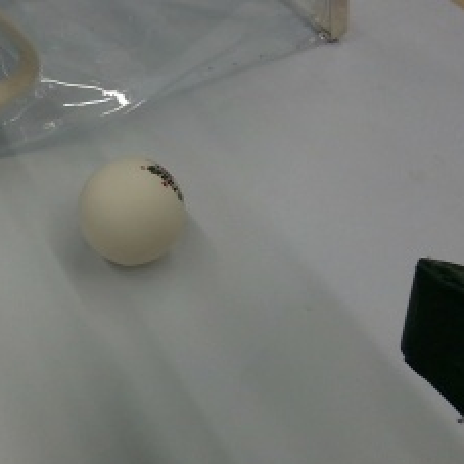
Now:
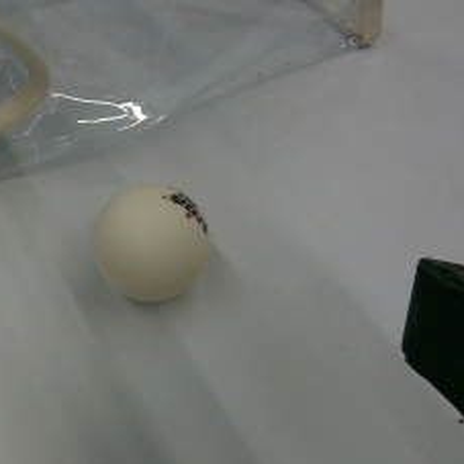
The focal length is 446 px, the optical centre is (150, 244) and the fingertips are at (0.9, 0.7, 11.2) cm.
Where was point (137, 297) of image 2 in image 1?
[120, 261]
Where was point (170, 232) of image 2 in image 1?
[148, 199]
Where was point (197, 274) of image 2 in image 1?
[174, 240]
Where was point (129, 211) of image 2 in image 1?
[110, 180]
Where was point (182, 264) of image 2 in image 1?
[160, 230]
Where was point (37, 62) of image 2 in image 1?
[28, 46]
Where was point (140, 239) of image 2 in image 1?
[120, 206]
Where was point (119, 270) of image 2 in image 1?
[103, 237]
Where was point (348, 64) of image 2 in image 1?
[318, 56]
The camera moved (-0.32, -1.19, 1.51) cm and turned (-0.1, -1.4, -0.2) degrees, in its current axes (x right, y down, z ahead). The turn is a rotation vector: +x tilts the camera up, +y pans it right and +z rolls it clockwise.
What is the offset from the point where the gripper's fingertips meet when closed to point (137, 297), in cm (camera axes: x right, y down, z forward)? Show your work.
Same point in image 1: (120, 261)
Lens distortion: small
With the camera's turn undone = (120, 261) rotated by (0.1, 1.4, 0.2) degrees = (131, 260)
Parallax in y = 260 − 297 = -37 px
Pixels from centre = 260 − 244 = 16 px
Depth = (focal length × move down − pixels from centre × move ahead) ÷ parallax = (446 × (-1.19) − 16 × 1.51) ÷ (-37) = (-530.74 − 24.16) ÷ (-37) = -554.9 ÷ (-37) = 15.0 cm
Right of the camera = (x − centre x) × depth ÷ focal length = (137 − 150) × 15.0 ÷ 446 = -0.4 cm
Down from the camera = (y − centre y) × depth ÷ focal length = (297 − 244) × 15.0 ÷ 446 = 1.8 cm
From the fingertips = (right, down, depth) − fingertips = (-0.4, 1.8, 15.0) − (0.9, 0.7, 11.2) = (-1.3, 1.1, 3.8) cm
If I closed now, would that point be between the fingertips? no
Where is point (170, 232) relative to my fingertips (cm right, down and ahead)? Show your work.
Same point in image 1: (148, 199)
Lens distortion: small
With the camera's turn undone = (148, 199) rotated by (0.1, 1.4, 0.2) degrees = (159, 198)
Parallax in y = 198 − 232 = -34 px
Pixels from centre = 198 − 244 = -46 px
Depth = (focal length × move down − pixels from centre × move ahead) ÷ parallax = (446 × (-1.19) − (-46) × 1.51) ÷ (-34) = (-530.74 − (-69.46)) ÷ (-34) = -461.28 ÷ (-34) = 13.6 cm
Right of the camera = (x − centre x) × depth ÷ focal length = (170 − 150) × 13.6 ÷ 446 = 0.6 cm
Down from the camera = (y − centre y) × depth ÷ focal length = (232 − 244) × 13.6 ÷ 446 = -0.4 cm
From the fingertips = (right, down, depth) − fingertips = (0.6, -0.4, 13.6) − (0.9, 0.7, 11.2) = (-0.3, -1.1, 2.4) cm
If I closed now, would that point be between the fingertips? no
